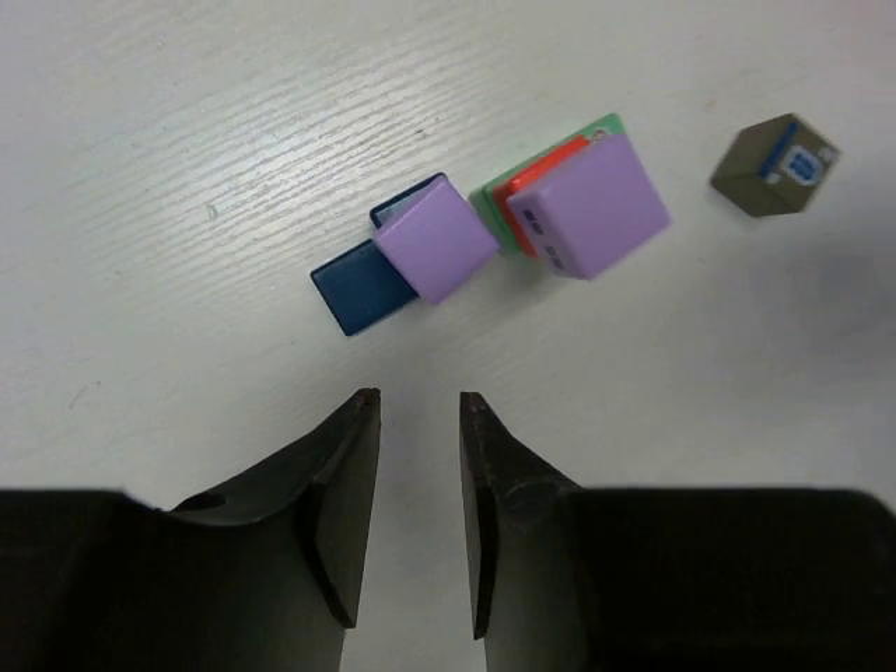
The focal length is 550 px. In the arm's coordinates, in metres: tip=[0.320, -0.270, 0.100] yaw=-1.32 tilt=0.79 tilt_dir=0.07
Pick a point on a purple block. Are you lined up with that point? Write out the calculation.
Purple block: pixel (437, 240)
Spot straight below the gripper: (390, 356)
Error right in the picture ≈ 0.010 m
Error up in the picture ≈ 0.046 m
Picture right, in the arm's axes = (cos(yaw), sin(yaw)) = (cos(-1.32), sin(-1.32)) = (0.248, -0.969)
Picture up, in the arm's axes = (-sin(yaw), cos(yaw)) = (0.969, 0.248)
Move = error right · picture right + error up · picture up = 0.010 · (0.248, -0.969) + 0.046 · (0.969, 0.248) = (0.047, 0.002) m
New position = tip + move = (0.320, -0.270) + (0.047, 0.002) = (0.367, -0.268) m
Distance to move = √(0.047² + 0.002²) = 0.047 m
Lined up (within 0.02 m)? 0.047 ≥ 0.02, so no
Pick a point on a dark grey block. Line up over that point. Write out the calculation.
Dark grey block: pixel (773, 164)
Spot straight below the gripper: (390, 356)
Error right in the picture ≈ 0.150 m
Error up in the picture ≈ 0.078 m
Picture right, in the arm's axes = (cos(yaw), sin(yaw)) = (cos(-1.32), sin(-1.32)) = (0.248, -0.969)
Picture up, in the arm's axes = (-sin(yaw), cos(yaw)) = (0.969, 0.248)
Move = error right · picture right + error up · picture up = 0.150 · (0.248, -0.969) + 0.078 · (0.969, 0.248) = (0.113, -0.126) m
New position = tip + move = (0.320, -0.270) + (0.113, -0.126) = (0.433, -0.396) m
Distance to move = √(0.113² + (-0.126)²) = 0.169 m
Already lined up (within 0.02 m)? 0.169 ≥ 0.02, so no
